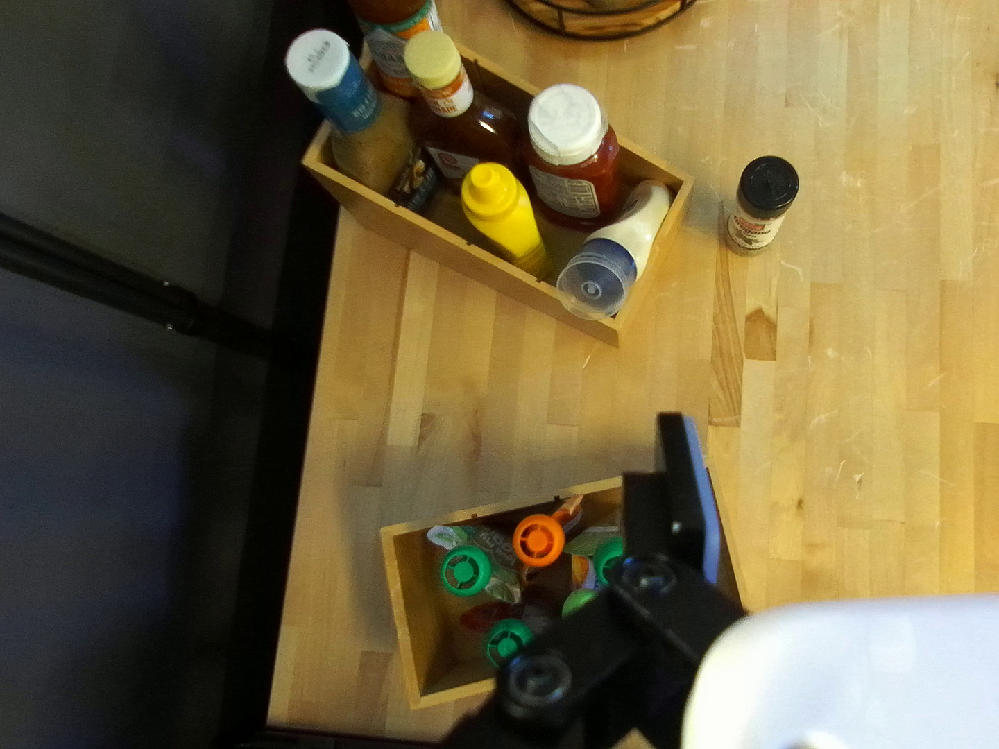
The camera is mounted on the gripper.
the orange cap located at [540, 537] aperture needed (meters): 0.032
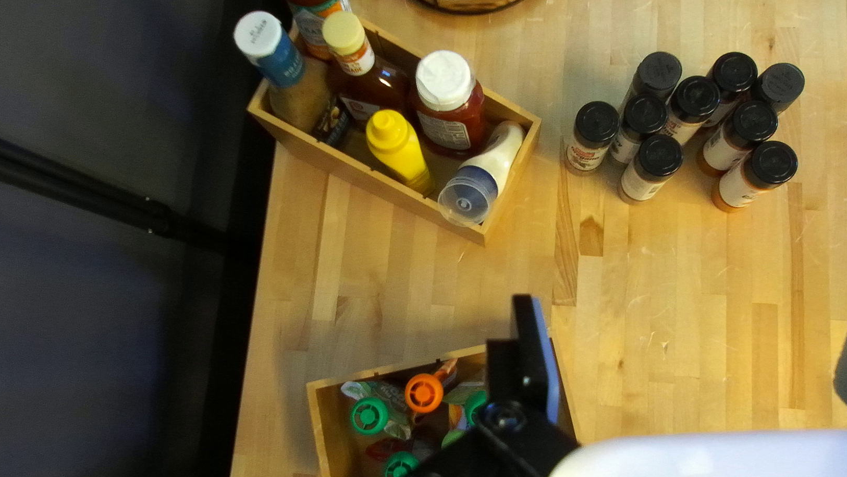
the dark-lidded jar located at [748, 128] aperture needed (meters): 0.040
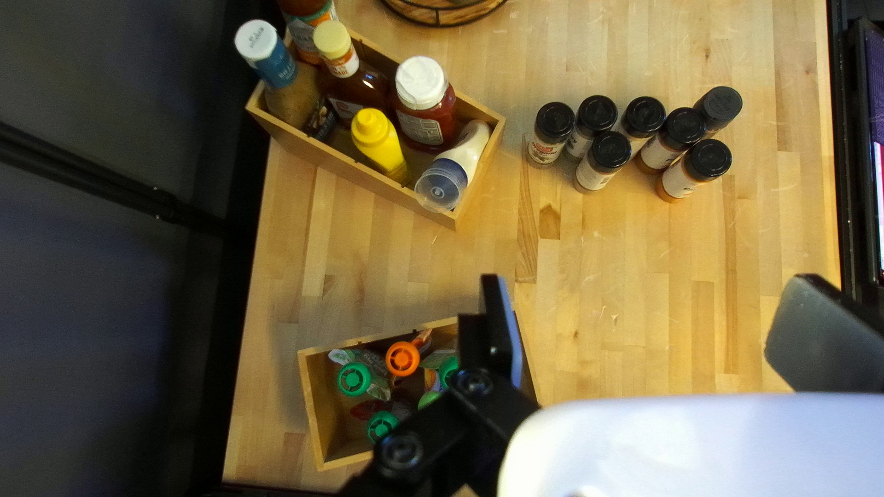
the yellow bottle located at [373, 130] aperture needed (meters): 0.040
